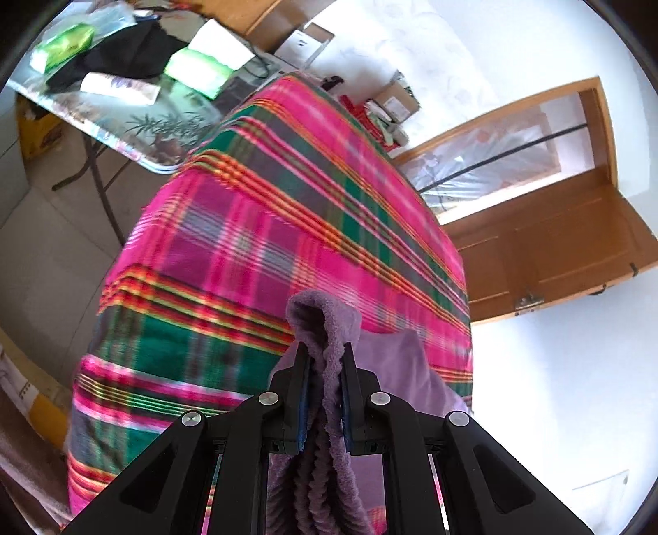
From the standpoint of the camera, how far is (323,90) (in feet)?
1.305

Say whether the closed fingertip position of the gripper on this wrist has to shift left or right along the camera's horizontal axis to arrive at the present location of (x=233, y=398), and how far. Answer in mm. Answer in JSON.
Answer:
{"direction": "left", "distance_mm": 69}

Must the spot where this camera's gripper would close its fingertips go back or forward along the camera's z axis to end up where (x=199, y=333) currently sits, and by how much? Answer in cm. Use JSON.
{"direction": "forward", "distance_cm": 2.8}

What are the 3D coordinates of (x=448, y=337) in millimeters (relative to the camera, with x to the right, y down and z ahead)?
(263, 118, 503)

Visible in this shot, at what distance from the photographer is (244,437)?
0.061m

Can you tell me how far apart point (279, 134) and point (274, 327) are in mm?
226

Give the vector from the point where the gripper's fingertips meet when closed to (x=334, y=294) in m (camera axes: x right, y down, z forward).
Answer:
(0.007, -0.023, 0.139)

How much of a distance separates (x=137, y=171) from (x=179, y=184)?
85.3 centimetres

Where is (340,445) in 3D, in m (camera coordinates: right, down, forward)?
(0.005, 0.070, 0.094)

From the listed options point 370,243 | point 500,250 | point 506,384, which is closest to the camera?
point 370,243

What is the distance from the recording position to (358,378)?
0.094 meters

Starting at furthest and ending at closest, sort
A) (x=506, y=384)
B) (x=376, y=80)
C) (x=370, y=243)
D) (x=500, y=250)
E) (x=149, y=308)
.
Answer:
1. (x=500, y=250)
2. (x=506, y=384)
3. (x=376, y=80)
4. (x=370, y=243)
5. (x=149, y=308)

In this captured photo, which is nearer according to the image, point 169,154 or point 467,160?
point 169,154

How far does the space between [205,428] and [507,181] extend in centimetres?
215.4

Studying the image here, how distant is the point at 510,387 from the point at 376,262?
1407mm

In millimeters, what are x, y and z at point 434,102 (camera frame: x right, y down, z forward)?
(556, -948, 1003)

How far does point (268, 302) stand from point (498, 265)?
61.89 inches

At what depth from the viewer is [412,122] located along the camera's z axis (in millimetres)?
1138

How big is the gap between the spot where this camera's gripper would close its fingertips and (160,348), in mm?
109

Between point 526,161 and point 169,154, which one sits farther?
point 526,161

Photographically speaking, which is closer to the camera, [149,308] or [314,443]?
[314,443]

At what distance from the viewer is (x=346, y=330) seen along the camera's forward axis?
11.7cm

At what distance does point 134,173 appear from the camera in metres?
0.676

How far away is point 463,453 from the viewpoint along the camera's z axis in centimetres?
5.2

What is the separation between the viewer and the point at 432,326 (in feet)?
1.450

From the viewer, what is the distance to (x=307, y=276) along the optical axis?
0.249 metres

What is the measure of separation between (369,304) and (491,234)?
167.2cm
